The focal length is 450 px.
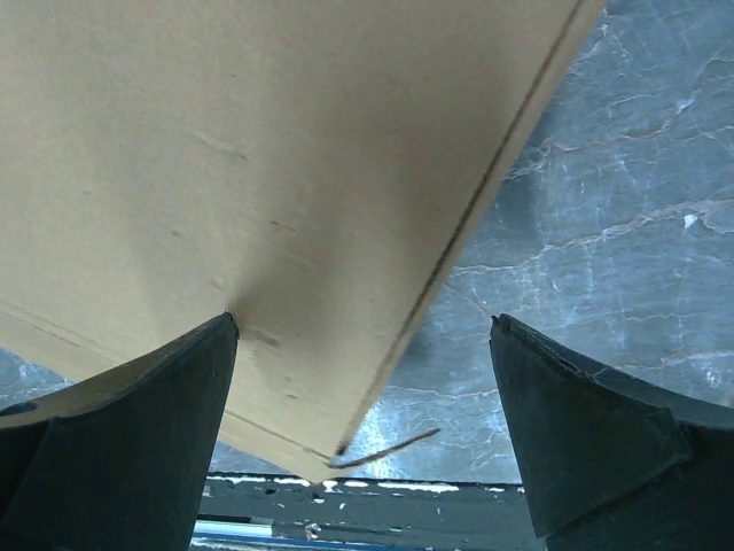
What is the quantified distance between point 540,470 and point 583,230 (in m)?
0.112

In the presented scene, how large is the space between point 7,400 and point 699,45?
42.5 cm

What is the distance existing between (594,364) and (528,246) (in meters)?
0.099

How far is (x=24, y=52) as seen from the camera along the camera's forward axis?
0.417ft

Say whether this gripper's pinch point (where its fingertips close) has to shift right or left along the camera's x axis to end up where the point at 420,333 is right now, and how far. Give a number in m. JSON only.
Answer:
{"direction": "right", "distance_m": 0.028}

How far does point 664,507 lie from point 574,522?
31 mm

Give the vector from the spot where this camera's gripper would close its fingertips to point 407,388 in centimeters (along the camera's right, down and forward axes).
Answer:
(2.4, 4.2, 8.8)

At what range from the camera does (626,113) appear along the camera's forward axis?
16.3cm

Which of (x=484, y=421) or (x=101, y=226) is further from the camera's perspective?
(x=484, y=421)

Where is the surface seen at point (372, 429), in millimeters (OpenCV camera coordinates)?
(3, 87, 255)

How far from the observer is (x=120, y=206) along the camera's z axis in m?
0.139

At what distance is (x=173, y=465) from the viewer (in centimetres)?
10.1

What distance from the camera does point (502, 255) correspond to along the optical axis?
7.72 inches

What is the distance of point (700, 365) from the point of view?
20.2cm

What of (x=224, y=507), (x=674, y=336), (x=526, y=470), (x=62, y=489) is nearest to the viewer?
(x=62, y=489)

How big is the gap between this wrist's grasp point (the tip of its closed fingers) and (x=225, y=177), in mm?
63

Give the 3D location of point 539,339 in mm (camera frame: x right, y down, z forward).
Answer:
(46, 17, 119)

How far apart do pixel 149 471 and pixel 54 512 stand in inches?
1.01

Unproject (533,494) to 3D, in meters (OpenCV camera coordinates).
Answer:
(0.043, 0.055, 0.113)

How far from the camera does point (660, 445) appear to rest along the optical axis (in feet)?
0.212

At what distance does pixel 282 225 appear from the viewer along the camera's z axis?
0.133 metres

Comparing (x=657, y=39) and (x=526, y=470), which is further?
(x=657, y=39)

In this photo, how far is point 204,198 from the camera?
0.436 feet

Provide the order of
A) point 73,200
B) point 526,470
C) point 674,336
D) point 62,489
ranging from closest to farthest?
1. point 62,489
2. point 526,470
3. point 73,200
4. point 674,336

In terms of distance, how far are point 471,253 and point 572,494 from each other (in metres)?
0.120

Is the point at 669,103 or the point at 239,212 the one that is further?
the point at 669,103

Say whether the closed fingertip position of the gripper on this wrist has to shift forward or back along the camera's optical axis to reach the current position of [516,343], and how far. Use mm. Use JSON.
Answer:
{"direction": "back", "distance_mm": 24}
